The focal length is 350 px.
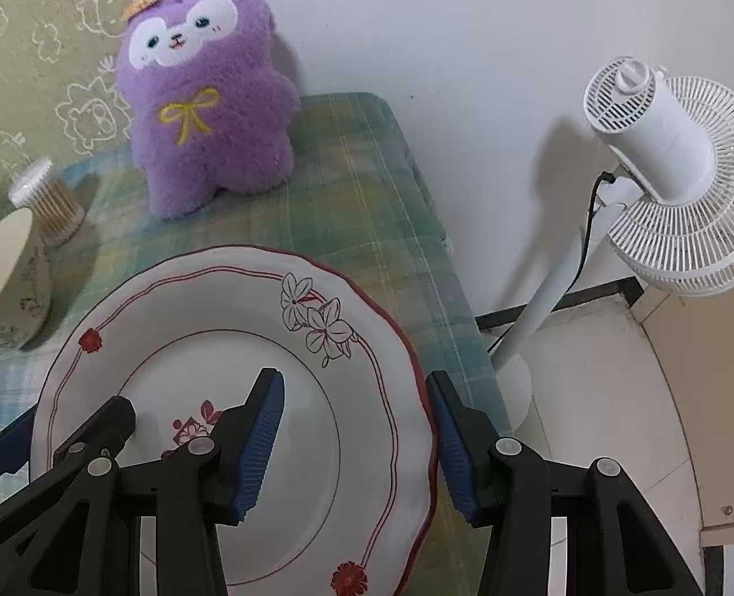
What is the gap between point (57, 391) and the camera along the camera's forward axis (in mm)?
113

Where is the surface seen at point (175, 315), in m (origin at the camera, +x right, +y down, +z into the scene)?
(-0.089, 0.009, 0.147)

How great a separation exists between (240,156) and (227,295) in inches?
4.53

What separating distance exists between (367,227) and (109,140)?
333 millimetres

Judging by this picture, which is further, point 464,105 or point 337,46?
point 464,105

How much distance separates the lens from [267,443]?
94 mm

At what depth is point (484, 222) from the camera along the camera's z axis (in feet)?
1.832

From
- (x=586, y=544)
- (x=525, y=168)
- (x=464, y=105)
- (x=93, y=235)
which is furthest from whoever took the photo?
(x=525, y=168)

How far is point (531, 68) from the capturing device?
32.3 centimetres

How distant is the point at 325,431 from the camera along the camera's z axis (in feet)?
0.417

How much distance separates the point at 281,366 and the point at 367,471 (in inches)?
2.29

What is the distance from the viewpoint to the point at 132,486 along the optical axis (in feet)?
0.202

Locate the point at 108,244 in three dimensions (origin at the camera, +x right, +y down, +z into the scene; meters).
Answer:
(-0.210, -0.042, 0.228)

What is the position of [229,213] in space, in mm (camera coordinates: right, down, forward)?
(-97, -60, 230)

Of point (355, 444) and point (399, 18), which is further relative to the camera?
point (399, 18)

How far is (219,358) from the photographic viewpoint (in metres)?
0.146

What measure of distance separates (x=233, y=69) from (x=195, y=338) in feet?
0.580

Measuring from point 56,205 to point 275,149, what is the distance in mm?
215

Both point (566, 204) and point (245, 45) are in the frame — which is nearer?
point (245, 45)

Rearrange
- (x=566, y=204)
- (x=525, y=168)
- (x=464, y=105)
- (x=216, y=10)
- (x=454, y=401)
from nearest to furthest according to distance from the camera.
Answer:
(x=454, y=401), (x=216, y=10), (x=464, y=105), (x=525, y=168), (x=566, y=204)

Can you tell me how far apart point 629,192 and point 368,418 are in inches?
14.68

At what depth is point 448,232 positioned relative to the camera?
563mm

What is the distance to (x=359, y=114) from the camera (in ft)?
0.954
